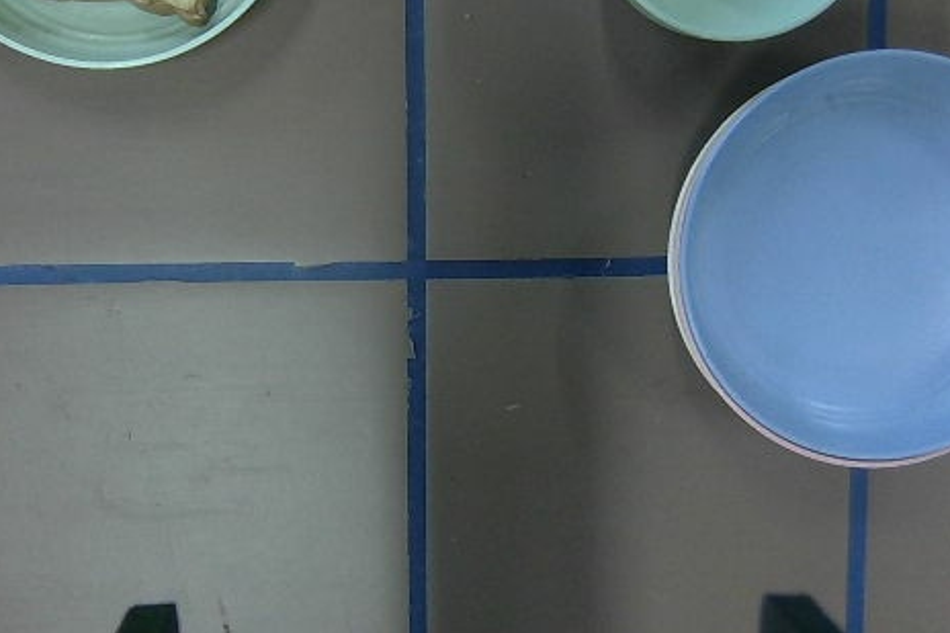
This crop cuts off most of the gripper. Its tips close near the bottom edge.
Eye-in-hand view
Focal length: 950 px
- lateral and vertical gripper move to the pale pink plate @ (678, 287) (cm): 12.9 to the right and 1.8 up
